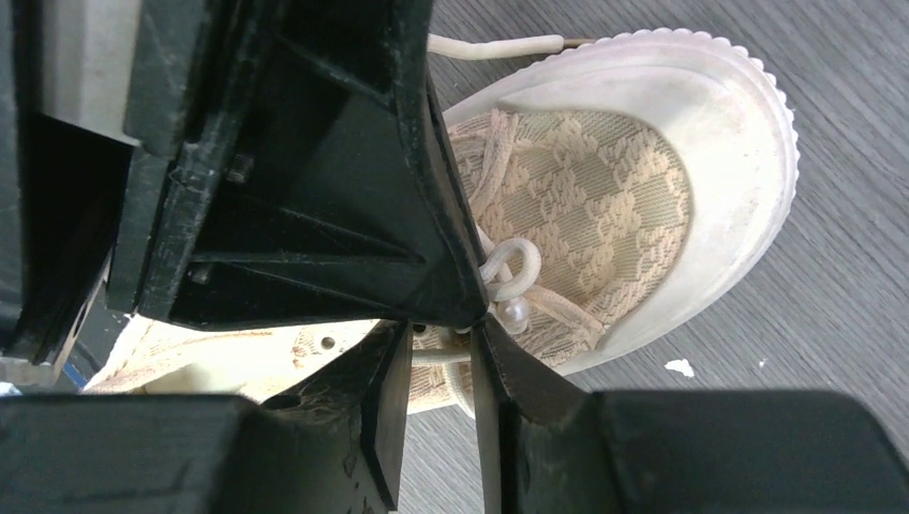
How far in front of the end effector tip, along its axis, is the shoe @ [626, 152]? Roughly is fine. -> roughly 16 mm
